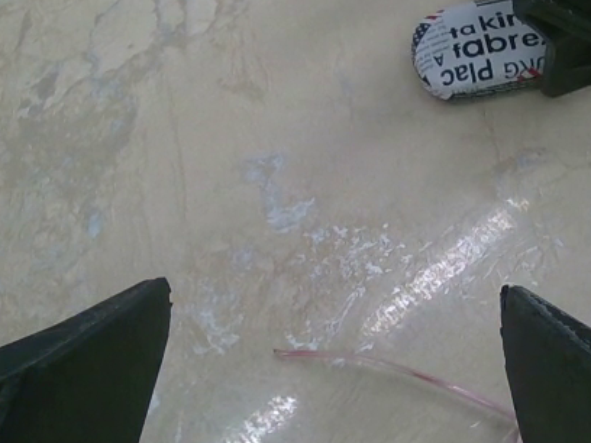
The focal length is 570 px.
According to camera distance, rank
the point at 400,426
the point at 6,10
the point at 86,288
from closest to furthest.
the point at 400,426 → the point at 86,288 → the point at 6,10

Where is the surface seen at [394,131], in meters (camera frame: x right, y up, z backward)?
(0.066, 0.060, -0.368)

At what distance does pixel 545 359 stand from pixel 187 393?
0.265m

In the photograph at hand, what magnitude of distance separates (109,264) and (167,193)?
0.057m

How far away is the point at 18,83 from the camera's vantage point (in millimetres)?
421

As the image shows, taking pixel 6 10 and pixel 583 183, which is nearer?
pixel 583 183

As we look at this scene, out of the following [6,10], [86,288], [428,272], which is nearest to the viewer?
[428,272]

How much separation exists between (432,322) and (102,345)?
24.7 cm

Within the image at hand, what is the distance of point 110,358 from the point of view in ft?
0.389

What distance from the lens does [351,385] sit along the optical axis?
0.326 metres

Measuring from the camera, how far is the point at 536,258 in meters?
0.331

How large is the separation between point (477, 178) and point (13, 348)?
0.301 metres

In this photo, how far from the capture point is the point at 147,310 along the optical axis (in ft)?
0.451

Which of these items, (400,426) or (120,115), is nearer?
(400,426)

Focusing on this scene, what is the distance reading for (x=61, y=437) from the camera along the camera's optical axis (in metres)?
0.101

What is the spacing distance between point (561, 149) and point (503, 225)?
66 mm

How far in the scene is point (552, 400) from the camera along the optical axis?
0.105 metres

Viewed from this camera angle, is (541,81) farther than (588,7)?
Yes

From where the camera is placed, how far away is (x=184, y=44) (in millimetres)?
412

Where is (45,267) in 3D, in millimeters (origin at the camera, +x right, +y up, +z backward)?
(-156, -28, -375)

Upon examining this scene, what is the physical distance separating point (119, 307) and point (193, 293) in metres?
0.232

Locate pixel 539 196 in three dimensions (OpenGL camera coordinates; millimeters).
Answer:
(154, 16, -341)

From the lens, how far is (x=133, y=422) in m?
0.132
